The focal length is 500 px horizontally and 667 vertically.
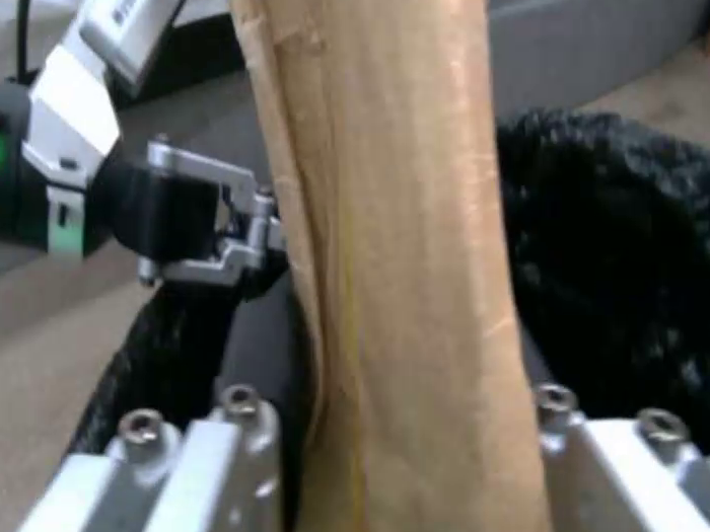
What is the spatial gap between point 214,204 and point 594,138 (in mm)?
149

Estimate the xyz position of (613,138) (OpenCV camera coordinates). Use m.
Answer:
(0.094, -0.035, 0.189)

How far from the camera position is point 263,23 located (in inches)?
4.09

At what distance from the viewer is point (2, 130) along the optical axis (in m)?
0.177

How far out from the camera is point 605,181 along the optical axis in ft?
0.618

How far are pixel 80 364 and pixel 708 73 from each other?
125.7cm

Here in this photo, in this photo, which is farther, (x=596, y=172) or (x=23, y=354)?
(x=23, y=354)

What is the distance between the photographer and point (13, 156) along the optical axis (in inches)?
6.98

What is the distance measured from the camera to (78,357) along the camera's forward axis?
26.52 inches

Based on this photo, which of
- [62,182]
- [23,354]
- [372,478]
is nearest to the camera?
[372,478]

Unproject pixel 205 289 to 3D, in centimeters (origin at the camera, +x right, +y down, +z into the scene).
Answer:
(-6.4, 0.8, 20.7)

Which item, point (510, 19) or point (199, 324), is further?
point (510, 19)

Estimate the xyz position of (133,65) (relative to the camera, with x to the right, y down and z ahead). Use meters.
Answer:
(-0.094, -0.064, 0.205)

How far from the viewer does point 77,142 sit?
0.605ft

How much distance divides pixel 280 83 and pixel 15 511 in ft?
2.048

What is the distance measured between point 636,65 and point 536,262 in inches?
40.22

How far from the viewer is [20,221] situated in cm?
18.4

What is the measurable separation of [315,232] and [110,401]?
13.1 centimetres

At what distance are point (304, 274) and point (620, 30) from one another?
1074mm

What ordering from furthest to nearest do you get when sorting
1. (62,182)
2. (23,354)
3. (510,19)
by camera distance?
(510,19)
(23,354)
(62,182)

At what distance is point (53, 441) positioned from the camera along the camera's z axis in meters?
0.591

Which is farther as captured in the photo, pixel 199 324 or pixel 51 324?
pixel 51 324

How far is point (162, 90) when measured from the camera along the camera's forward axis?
728 millimetres
